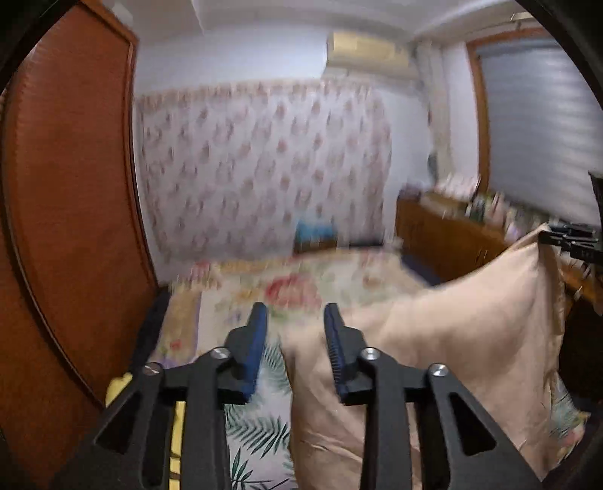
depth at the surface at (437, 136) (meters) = 1.7
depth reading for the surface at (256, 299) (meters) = 1.1
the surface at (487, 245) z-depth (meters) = 1.1
